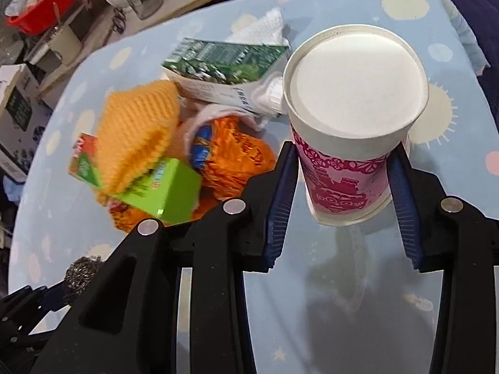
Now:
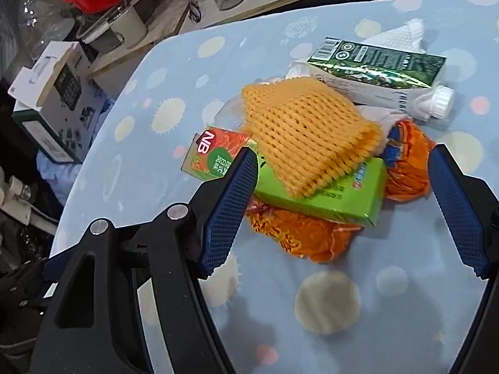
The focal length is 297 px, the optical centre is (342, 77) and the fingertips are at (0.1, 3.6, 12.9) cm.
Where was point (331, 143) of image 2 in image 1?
[130, 144]
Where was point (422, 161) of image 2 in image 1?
[232, 162]
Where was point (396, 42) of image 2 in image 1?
[256, 34]
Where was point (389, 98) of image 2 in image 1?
[230, 94]
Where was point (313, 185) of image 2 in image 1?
[121, 184]
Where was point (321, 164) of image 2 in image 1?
[120, 164]
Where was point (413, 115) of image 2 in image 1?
[257, 111]
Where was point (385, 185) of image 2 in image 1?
[203, 186]
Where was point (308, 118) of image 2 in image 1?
[126, 121]
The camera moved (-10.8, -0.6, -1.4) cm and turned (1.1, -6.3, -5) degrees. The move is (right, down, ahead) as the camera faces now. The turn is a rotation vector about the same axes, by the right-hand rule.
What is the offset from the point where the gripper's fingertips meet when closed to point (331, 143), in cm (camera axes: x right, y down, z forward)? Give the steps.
In image 1: (130, 144)
Lens distortion: too large to triangulate
Depth by eye ~ 16.8 cm
Right of the camera = (x - centre x) * depth / focal length = (331 - 342) * 16.8 / 297 = -0.6 cm
Down from the camera = (y - centre y) * depth / focal length = (143 - 77) * 16.8 / 297 = 3.7 cm
From the fingertips = (right, down, depth) - fingertips = (-0.6, 3.7, 16.8) - (0.1, 3.6, 12.9) = (-0.7, 0.1, 3.9) cm
Would the fingertips close on that exact spot? no
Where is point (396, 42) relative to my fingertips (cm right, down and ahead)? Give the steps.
In image 1: (256, 34)
Lens distortion: small
Corrected for the turn = (256, 34) rotated by (-1.1, 6.3, 5) degrees = (294, 35)
Shift in x = 294 - 396 = -102 px
Pixels from centre = 294 - 342 = -48 px
Depth = (focal length * move right - pixels from centre * move ahead) / shift = (297 * (-10.8) - (-48) * (-1.4)) / (-102) = (-3207.6 - 67.2) / (-102) = -3274.8 / (-102) = 32.1 cm
Right of the camera = (x - centre x) * depth / focal length = (396 - 342) * 32.1 / 297 = 5.8 cm
Down from the camera = (y - centre y) * depth / focal length = (42 - 77) * 32.1 / 297 = -3.8 cm
From the fingertips = (right, down, depth) - fingertips = (5.8, -3.8, 32.1) - (0.1, 3.6, 12.9) = (5.7, -7.4, 19.2) cm
Would the fingertips close on that exact spot? no
